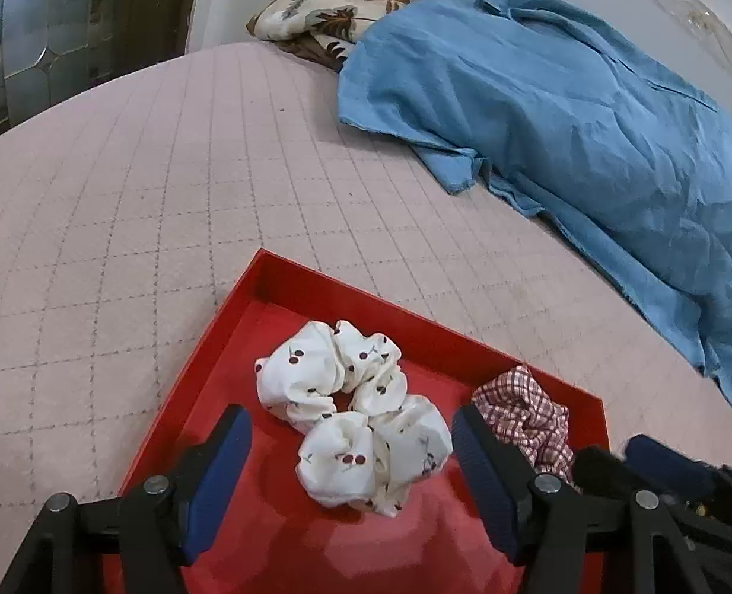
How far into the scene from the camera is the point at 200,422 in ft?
0.459

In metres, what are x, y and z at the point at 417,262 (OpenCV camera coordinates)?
(0.039, -0.026, 0.274)

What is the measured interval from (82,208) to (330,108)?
309 mm

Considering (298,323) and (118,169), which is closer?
(298,323)

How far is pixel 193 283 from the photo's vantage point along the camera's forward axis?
0.192 m

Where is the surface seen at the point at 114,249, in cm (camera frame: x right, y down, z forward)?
(-15.5, -3.2, 18.5)

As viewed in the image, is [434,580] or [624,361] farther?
[624,361]

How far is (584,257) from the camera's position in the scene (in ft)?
1.374

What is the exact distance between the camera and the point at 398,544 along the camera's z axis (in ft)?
0.446

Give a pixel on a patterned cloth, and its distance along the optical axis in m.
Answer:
[320, 13], 0.439 m

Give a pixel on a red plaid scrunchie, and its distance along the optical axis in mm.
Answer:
[524,422], 172 mm

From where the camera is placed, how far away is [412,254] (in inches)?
11.00

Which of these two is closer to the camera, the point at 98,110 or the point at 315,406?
the point at 315,406

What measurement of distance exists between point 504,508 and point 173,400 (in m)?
0.113

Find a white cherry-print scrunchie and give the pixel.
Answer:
(356,422)

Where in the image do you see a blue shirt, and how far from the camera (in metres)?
(593, 125), 0.372 metres

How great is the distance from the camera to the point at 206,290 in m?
0.192

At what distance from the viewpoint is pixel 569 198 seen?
0.415 m

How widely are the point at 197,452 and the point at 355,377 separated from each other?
0.080 meters

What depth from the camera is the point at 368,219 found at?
0.288 meters

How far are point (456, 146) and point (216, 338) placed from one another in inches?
15.22
